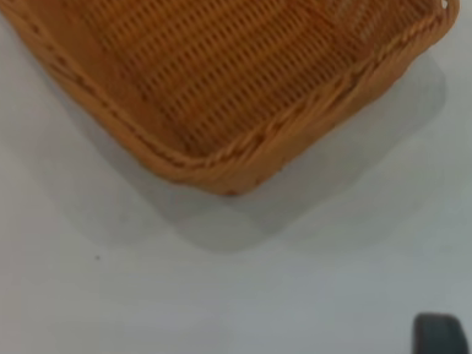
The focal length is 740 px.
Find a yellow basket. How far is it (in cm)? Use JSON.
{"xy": [206, 16], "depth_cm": 49.1}
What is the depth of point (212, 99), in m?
0.464
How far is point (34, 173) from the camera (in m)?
0.458
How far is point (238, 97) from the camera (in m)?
0.464
